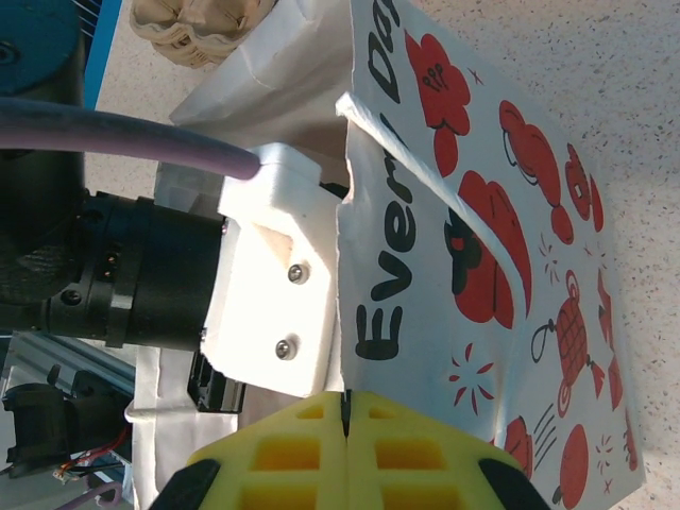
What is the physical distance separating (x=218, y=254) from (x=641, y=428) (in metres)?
0.303

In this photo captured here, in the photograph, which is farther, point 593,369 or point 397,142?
point 593,369

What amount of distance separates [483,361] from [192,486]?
0.097 meters

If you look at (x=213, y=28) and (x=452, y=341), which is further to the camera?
(x=213, y=28)

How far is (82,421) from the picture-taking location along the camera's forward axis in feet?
1.550

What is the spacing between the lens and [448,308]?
0.121 meters

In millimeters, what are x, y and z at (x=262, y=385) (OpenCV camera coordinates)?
(-21, 34, 113)

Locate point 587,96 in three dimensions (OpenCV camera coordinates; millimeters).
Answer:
(195, -130, 327)

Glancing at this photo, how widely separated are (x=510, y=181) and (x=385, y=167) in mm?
82

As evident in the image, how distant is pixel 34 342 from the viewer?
0.661 meters

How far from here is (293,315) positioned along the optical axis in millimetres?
109

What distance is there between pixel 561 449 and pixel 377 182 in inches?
5.77

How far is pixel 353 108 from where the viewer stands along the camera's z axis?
0.323ft

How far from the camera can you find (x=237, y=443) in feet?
0.225

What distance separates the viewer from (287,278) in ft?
0.366

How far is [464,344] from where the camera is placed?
0.408 ft

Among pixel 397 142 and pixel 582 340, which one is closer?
pixel 397 142

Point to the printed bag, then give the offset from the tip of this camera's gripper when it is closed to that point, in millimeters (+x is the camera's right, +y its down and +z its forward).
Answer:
[478,213], offset (46, -50, 50)
